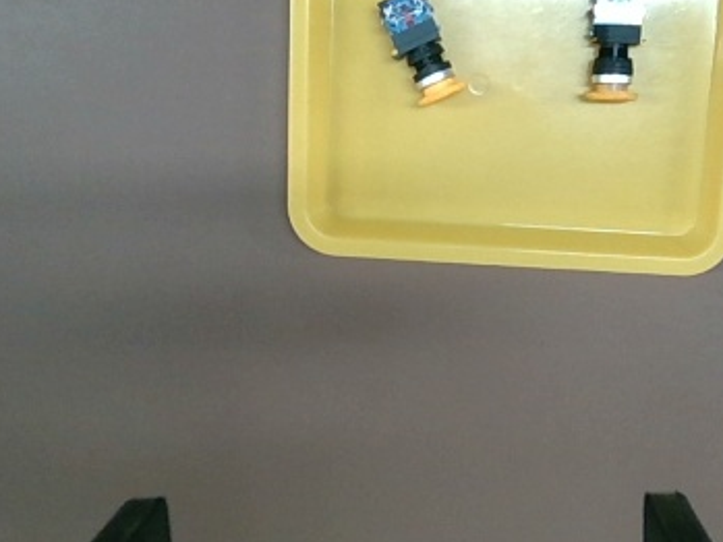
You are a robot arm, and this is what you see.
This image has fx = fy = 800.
How far does pixel (701, 265) lie from the point of view of this shot, in millimeters? Answer in JSON. Answer: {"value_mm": 573}
Can you tell if pixel (365, 44) is more than 250mm away from the camera? Answer in JSON. Answer: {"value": true}
Depth estimate for pixel (585, 189), please. Report lengths in millimeters. Answer in JSON. Answer: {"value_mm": 593}
